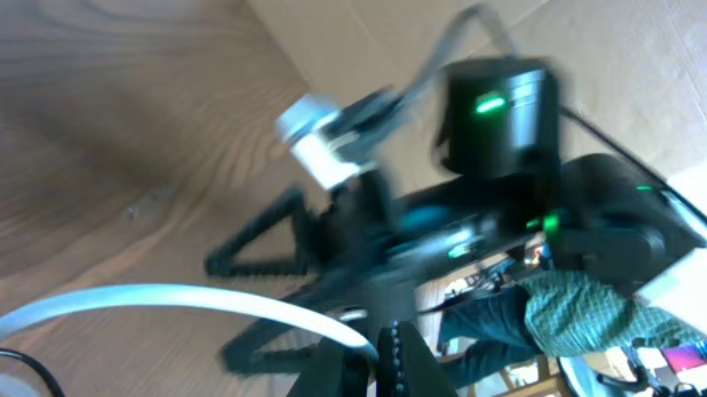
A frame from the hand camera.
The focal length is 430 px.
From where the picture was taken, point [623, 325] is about 150 cm away.
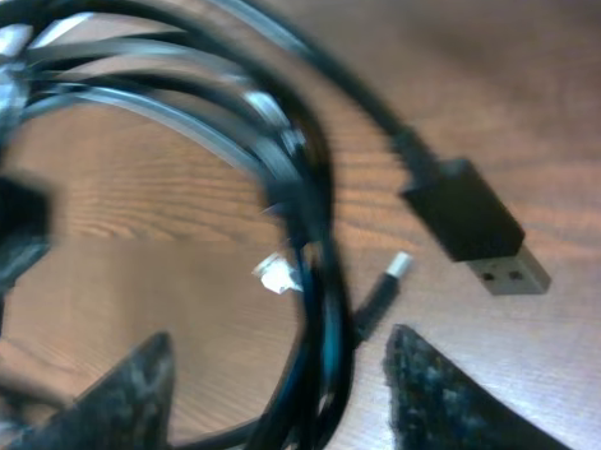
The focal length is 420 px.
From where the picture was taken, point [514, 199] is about 25 cm away.
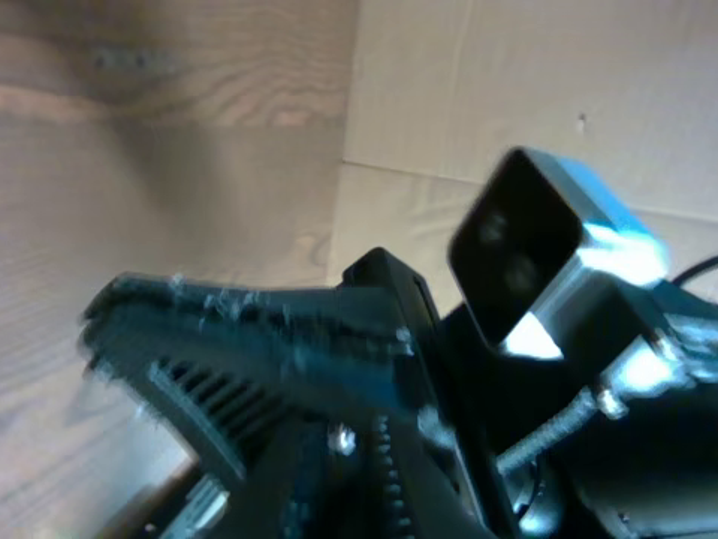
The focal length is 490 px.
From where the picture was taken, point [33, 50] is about 27 cm away.
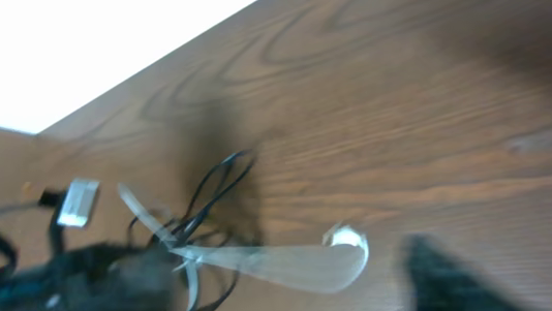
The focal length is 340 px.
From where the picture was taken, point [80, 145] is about 76 cm away.
